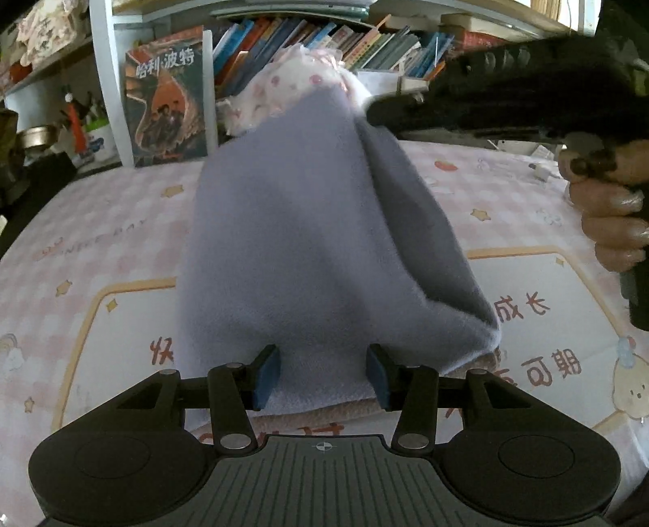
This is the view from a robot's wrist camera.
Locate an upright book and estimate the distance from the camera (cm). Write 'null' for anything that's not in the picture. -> 166,101, 38.3 centimetres
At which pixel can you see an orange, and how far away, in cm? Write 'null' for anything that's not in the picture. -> null
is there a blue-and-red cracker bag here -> No.
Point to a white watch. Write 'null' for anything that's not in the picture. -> null
